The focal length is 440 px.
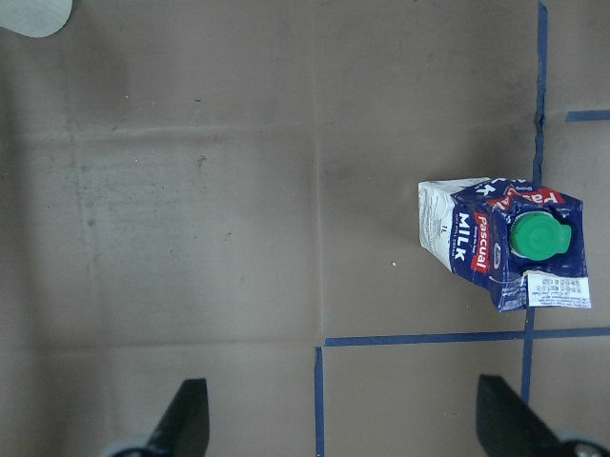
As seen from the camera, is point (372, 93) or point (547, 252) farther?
point (372, 93)

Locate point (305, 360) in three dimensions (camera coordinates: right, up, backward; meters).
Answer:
(-0.001, -0.148, -0.503)

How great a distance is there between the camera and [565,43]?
0.444 m

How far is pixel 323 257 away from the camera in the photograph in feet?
1.583

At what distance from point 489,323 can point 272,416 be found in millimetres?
270

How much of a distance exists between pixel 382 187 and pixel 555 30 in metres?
0.231

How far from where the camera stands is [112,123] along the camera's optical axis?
457 mm

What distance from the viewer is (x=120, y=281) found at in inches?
19.16

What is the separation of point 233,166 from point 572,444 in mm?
404

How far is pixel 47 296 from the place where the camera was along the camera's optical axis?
1.606ft

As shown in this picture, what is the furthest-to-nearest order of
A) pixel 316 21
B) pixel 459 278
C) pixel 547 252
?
pixel 459 278
pixel 316 21
pixel 547 252

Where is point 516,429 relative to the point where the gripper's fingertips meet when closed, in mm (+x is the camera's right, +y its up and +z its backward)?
(43, 5, 44)

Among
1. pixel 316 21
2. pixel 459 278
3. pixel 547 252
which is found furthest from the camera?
pixel 459 278

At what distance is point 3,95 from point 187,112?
190 millimetres

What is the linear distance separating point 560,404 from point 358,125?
398 millimetres

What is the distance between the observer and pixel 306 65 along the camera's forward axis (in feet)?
1.470

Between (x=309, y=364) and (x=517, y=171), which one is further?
(x=309, y=364)

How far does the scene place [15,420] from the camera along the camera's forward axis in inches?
20.31

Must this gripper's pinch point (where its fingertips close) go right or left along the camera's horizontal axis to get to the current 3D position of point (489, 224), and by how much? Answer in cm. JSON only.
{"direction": "right", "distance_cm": 11.9}

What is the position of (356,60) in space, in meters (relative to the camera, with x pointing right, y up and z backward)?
(0.051, 0.172, -0.447)

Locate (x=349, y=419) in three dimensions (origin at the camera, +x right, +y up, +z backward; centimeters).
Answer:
(5.0, -22.1, -51.6)

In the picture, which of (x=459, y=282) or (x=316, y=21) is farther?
(x=459, y=282)

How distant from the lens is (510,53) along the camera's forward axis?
446 millimetres

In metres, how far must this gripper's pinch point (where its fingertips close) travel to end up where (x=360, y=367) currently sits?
0.362

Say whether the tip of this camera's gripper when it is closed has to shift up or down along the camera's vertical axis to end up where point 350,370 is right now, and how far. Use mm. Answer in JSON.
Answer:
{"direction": "down", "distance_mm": 103}

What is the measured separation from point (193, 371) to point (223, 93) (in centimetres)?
30.9

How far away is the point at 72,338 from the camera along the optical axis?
1.635 feet
